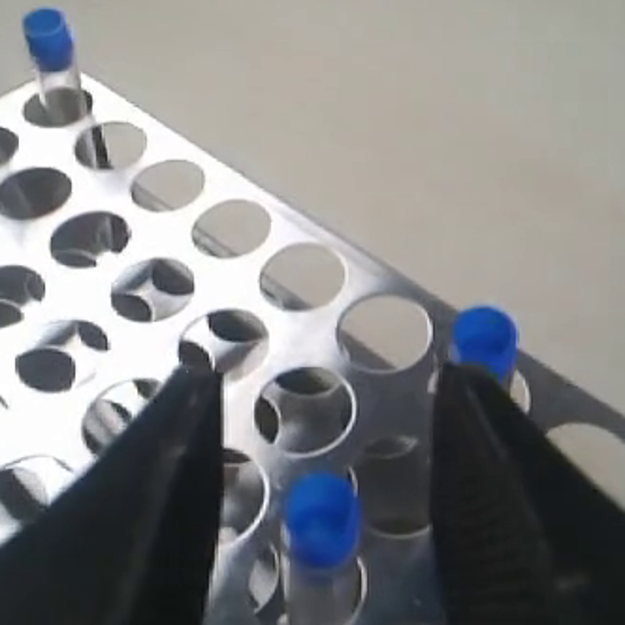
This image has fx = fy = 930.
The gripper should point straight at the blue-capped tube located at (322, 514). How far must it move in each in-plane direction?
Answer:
Left 0.0 inches, down 0.9 inches
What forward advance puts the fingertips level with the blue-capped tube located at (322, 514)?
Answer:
0.5 inches
